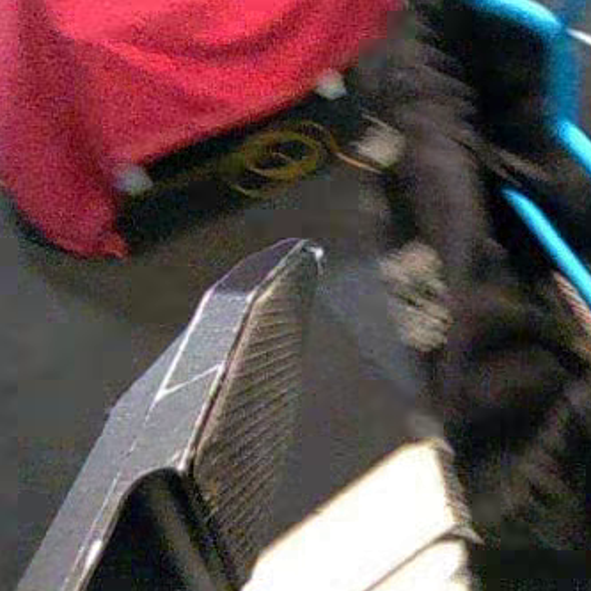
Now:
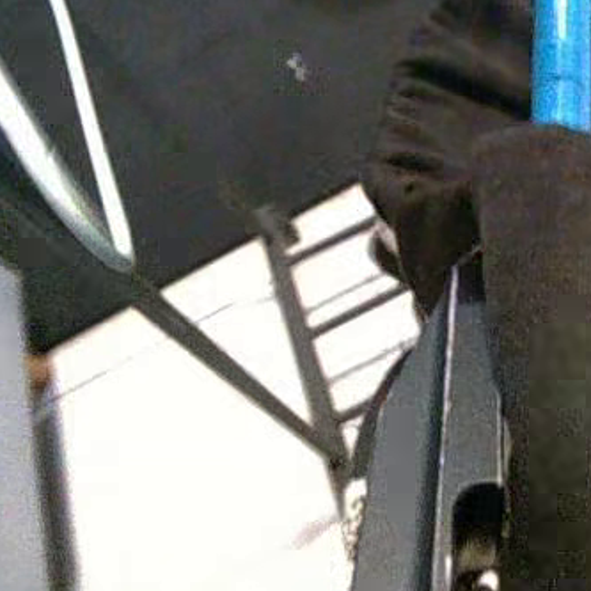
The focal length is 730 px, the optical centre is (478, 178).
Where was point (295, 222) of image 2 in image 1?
out of view
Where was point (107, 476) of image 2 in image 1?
out of view
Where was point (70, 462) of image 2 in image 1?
out of view
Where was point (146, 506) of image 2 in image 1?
out of view
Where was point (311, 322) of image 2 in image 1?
out of view
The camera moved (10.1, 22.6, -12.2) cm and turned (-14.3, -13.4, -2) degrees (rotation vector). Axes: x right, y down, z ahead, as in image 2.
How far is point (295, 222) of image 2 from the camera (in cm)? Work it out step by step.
Same point in image 1: out of view, so can't triangulate
Estimated depth ~ 103.4 cm
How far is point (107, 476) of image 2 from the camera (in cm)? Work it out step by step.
Same point in image 1: out of view, so can't triangulate
Estimated depth ~ 86.7 cm
